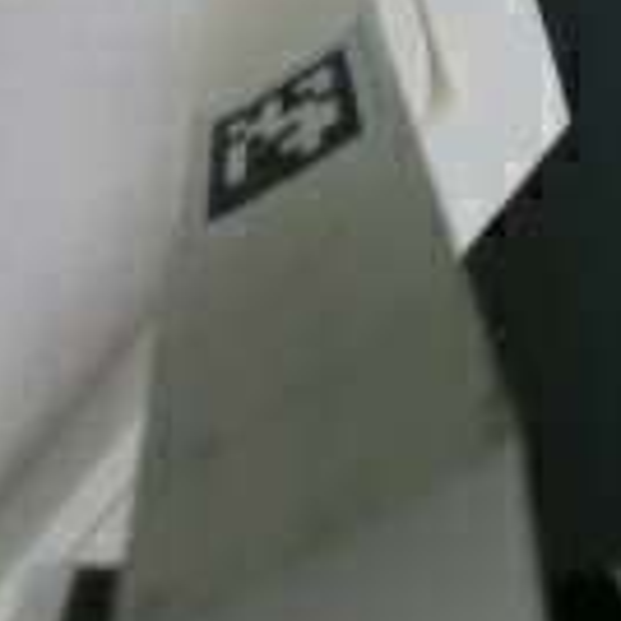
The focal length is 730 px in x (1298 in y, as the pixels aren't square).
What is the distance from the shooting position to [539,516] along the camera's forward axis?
234 mm

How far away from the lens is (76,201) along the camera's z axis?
0.181 m

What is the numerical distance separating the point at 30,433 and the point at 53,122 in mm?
51

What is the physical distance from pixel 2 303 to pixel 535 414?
0.152 m

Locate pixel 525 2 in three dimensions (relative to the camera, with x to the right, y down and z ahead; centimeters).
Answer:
(4.7, -3.8, 15.9)

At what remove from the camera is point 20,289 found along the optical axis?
185 millimetres

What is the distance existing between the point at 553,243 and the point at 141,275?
114 millimetres

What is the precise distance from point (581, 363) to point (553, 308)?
0.015 meters

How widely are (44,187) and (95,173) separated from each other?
0.49 inches

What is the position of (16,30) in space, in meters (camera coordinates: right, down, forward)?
(-0.069, -0.037, 0.168)

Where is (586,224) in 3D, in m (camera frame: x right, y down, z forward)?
(0.078, -0.014, 0.209)

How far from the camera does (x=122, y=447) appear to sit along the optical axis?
173 mm

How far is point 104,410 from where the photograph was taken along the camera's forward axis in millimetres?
186

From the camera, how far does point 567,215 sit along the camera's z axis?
207 mm

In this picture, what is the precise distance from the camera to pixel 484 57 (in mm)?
161

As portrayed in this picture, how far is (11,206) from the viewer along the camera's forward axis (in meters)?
0.179

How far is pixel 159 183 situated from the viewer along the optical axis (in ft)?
0.603

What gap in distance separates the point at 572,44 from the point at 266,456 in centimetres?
15.3
